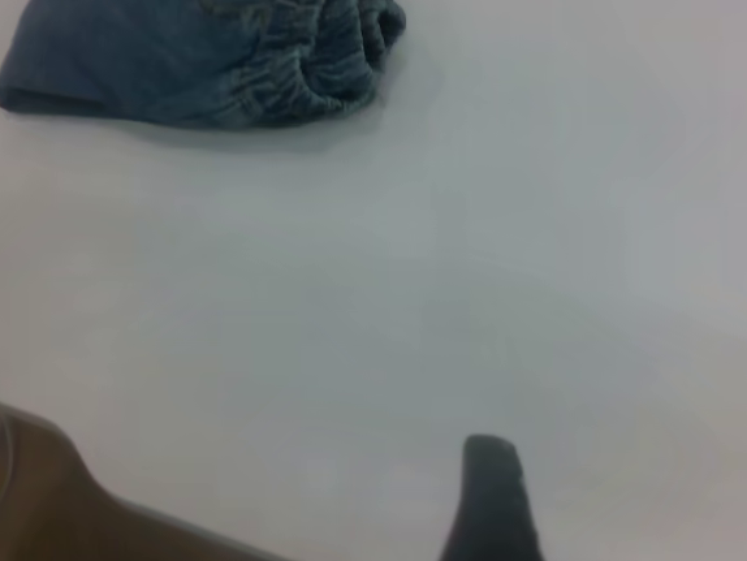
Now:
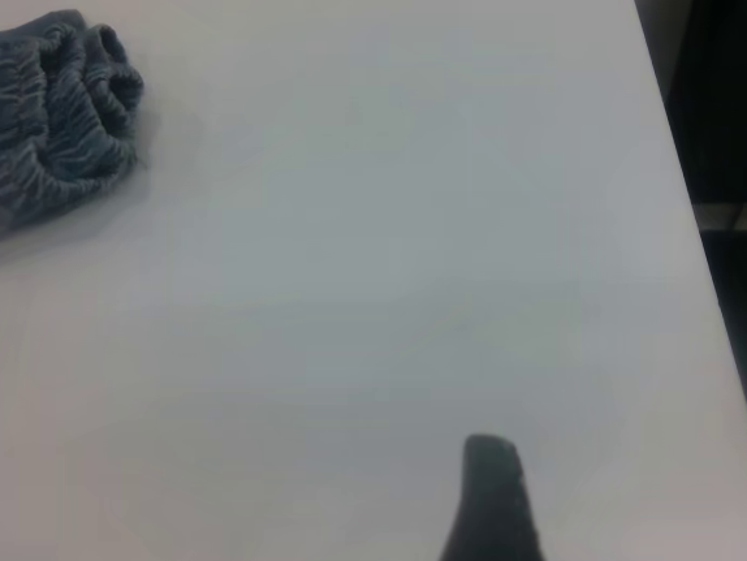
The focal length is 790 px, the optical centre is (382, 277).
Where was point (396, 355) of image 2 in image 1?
[571, 349]
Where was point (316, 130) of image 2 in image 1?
[552, 113]
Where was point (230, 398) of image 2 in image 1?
[403, 336]
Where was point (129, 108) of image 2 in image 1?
[387, 44]
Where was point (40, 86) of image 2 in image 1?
[320, 1]
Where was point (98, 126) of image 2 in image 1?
[360, 52]
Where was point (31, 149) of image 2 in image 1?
[296, 55]
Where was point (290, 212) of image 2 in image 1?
[505, 183]
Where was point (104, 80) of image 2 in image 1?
[376, 11]
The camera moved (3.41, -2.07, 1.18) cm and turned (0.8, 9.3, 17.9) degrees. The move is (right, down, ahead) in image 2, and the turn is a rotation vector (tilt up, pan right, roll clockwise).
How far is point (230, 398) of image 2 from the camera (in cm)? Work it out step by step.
Same point in image 1: (403, 336)
Lens distortion: small
Without the rotation = (403, 336) rotated by (-0.8, -9.3, -17.9) degrees = (295, 358)
Parallax in x = 295 - 230 = 65 px
Pixels from centre = 295 - 382 = -87 px
Depth = (focal length · move right - pixels from centre · move ahead) / parallax = (790 · 3.41 - (-87) · 1.18) / 65 = (2693.9 - (-102.66)) / 65 = 2796.56 / 65 = 43.0 cm
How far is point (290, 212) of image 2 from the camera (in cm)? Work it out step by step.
Same point in image 1: (505, 183)
Lens distortion: small
Without the rotation = (505, 183) rotated by (-0.8, -9.3, -17.9) degrees = (345, 182)
Parallax in x = 345 - 290 = 55 px
Pixels from centre = 345 - 382 = -37 px
Depth = (focal length · move right - pixels from centre · move ahead) / parallax = (790 · 3.41 - (-37) · 1.18) / 55 = (2693.9 - (-43.66)) / 55 = 2737.56 / 55 = 49.8 cm
